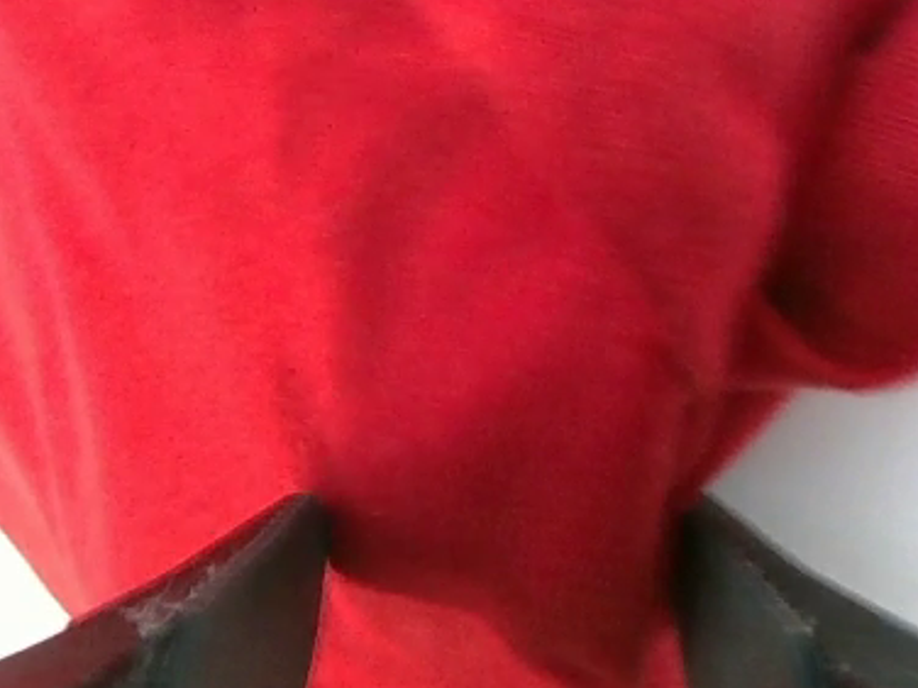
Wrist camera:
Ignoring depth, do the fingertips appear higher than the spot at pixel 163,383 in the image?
no
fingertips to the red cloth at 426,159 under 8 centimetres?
yes
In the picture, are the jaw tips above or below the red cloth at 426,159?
below
